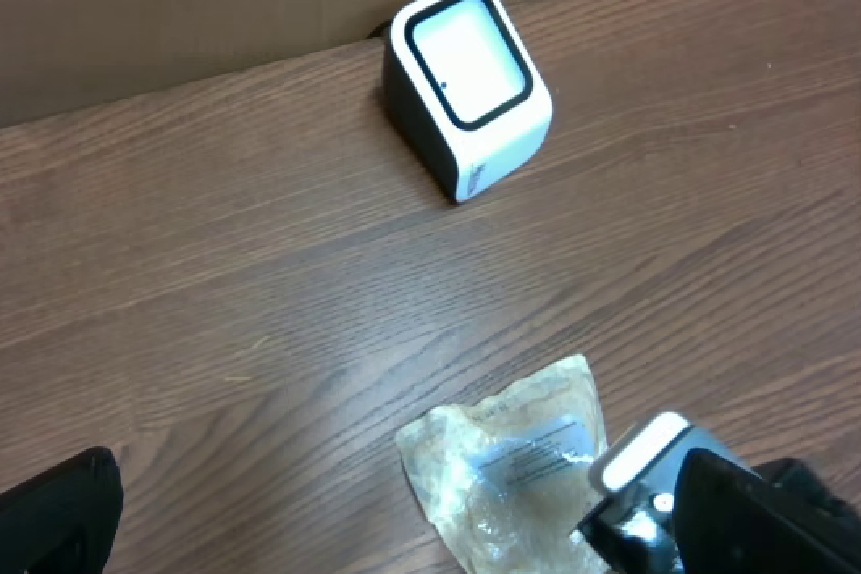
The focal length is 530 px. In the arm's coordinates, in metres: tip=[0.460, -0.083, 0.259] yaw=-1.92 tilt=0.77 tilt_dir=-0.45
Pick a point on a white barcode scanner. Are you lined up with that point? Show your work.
White barcode scanner: pixel (469, 99)
Where the gripper would land, going straight down: (349, 465)
Gap right in the picture ≈ 0.071 m
Gap up in the picture ≈ 0.234 m
Picture right, in the arm's axes = (cos(yaw), sin(yaw)) = (cos(-1.92), sin(-1.92)) = (-0.342, -0.940)
Picture up, in the arm's axes = (-sin(yaw), cos(yaw)) = (0.940, -0.342)
Move = gap right × picture right + gap up × picture up = 0.071 × (-0.342, -0.940) + 0.234 × (0.940, -0.342) = (0.196, -0.147) m
New position = tip + move = (0.460, -0.083) + (0.196, -0.147) = (0.656, -0.230) m
Distance to move = √(0.196² + (-0.147)²) = 0.245 m
Lined up (within 0.02 m)? 0.245 ≥ 0.02, so no
